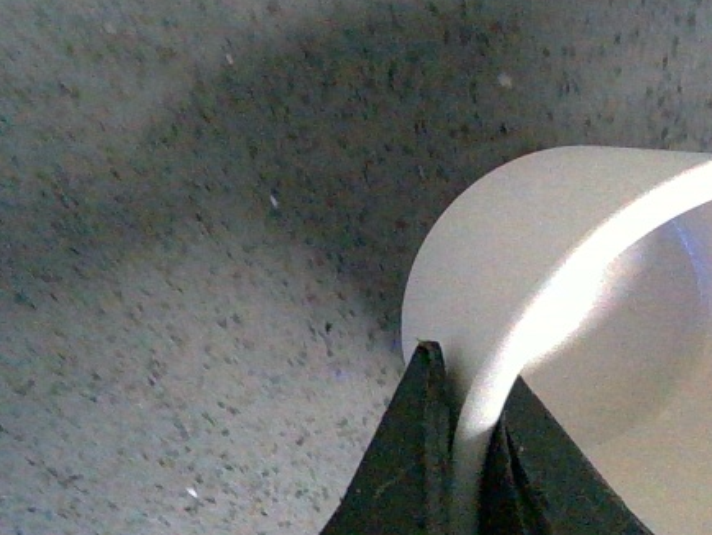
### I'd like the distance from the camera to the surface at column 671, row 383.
16.9 centimetres

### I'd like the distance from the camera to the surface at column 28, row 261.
19.0 centimetres

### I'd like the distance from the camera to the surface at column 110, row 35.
18.1 centimetres

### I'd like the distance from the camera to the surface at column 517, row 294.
7.9 centimetres

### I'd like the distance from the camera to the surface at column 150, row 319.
18.9 centimetres

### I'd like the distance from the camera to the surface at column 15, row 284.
19.1 centimetres

